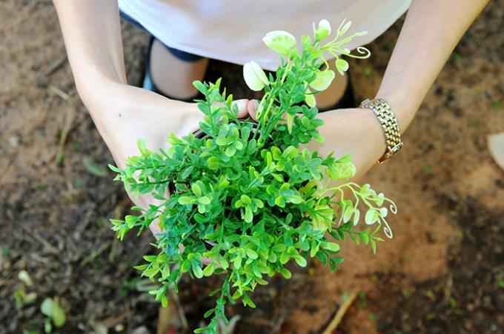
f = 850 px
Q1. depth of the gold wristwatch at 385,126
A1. 77.4 cm

